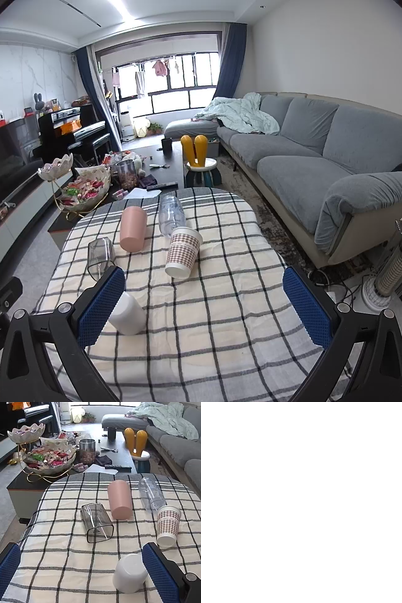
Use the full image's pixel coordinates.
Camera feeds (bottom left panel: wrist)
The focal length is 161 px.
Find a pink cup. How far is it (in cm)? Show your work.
Position in the image: (119, 499)
Edge pixels: (108, 501), (131, 498)
Apparent span = √((131 − 108)² + (501 − 498)²) = 23 px
Actual span ≈ 6.7 cm
Distance from the camera = focal length × actual span / apparent span = 161 × 6.7 / 23 = 46.9 cm
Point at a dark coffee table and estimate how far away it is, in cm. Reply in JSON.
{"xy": [30, 484], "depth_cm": 80.8}
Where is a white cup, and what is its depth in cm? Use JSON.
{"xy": [129, 574], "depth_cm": 25.1}
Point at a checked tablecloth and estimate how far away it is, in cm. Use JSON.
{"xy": [73, 584], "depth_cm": 30.3}
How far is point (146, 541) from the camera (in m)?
0.38
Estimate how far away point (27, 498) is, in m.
0.81
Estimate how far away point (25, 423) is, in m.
2.47
